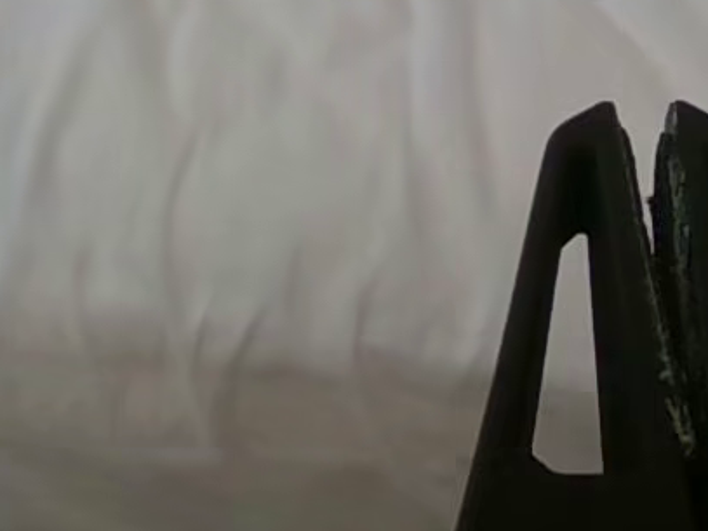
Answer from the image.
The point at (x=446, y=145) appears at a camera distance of 359 mm.
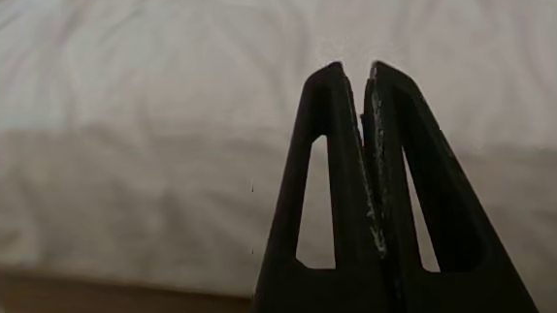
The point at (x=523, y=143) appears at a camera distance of 469 mm.
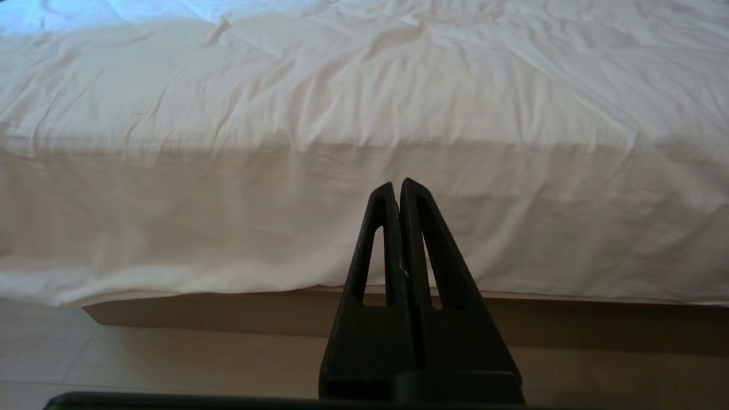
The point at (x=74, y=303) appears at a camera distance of 541 mm.
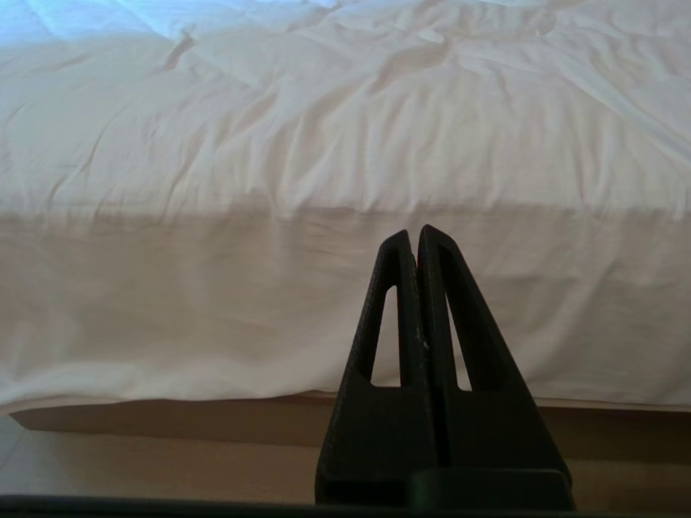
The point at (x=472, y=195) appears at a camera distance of 349 mm.
